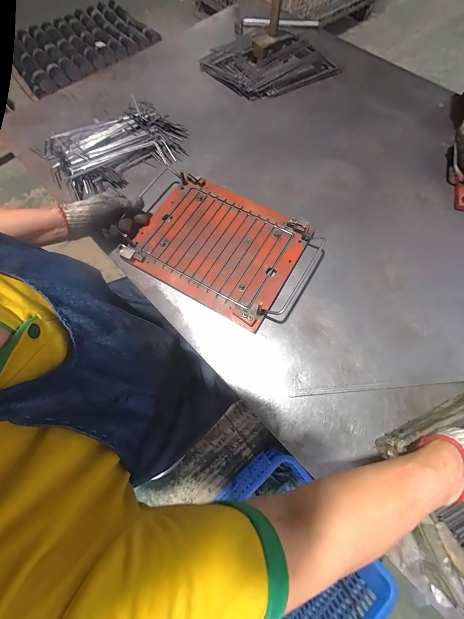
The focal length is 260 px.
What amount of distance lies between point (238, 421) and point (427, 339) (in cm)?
78.7

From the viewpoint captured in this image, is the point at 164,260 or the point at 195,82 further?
the point at 195,82

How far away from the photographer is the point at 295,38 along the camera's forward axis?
757 mm

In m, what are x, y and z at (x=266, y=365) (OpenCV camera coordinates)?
(0.058, 0.096, 0.448)

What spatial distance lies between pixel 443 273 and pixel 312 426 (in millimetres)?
376

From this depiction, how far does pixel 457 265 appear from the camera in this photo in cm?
49.8

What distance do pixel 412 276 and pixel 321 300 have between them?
17.9 cm

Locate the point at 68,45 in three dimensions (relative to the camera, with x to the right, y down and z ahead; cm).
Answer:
(-109.4, -176.0, 175.1)

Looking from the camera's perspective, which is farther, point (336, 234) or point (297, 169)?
point (297, 169)

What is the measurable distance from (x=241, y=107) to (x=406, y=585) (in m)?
1.539

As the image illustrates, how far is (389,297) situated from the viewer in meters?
0.483

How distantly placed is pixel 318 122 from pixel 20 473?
34.10 inches

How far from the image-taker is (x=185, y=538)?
0.172m

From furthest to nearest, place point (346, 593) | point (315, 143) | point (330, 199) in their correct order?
point (346, 593) → point (315, 143) → point (330, 199)

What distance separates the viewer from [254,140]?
2.139 ft

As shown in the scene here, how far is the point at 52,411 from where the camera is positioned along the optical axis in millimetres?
185

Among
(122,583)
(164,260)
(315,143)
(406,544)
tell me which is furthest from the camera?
(315,143)

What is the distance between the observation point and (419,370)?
1.405ft

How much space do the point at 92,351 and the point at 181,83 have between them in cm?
84.3

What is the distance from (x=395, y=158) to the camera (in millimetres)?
636

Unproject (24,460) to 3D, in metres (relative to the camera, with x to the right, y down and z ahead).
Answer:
(-0.127, 0.092, 0.160)

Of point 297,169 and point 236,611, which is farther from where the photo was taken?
point 297,169

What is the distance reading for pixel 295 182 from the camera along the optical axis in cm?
58.4
